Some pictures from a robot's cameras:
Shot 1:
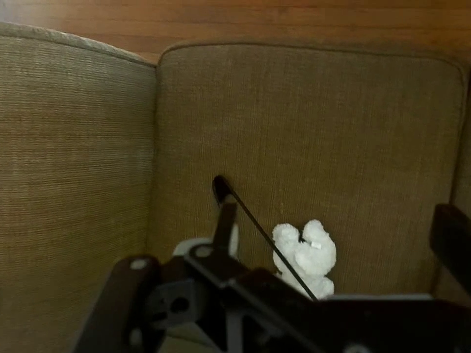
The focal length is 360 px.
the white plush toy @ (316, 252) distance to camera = 551 mm.
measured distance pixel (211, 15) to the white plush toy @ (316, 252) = 870 mm.
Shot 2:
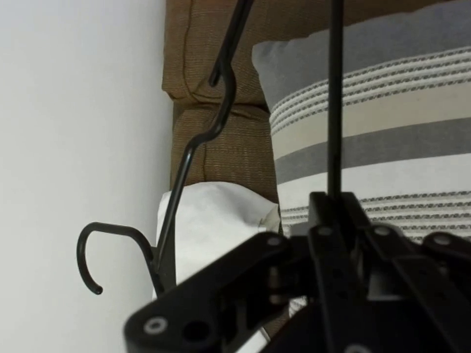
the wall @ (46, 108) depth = 481 mm.
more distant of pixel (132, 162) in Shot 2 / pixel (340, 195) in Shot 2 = Pixel (132, 162) in Shot 2.
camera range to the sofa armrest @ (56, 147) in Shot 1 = 595 mm.
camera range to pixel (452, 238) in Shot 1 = 136 mm.
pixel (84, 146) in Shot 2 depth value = 510 mm.
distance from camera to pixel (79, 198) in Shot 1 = 633 mm.
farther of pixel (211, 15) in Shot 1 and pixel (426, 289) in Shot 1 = Pixel (211, 15) in Shot 1.
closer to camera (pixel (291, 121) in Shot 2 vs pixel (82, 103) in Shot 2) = Pixel (291, 121) in Shot 2.
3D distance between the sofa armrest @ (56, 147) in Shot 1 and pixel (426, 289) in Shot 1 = 632 mm.
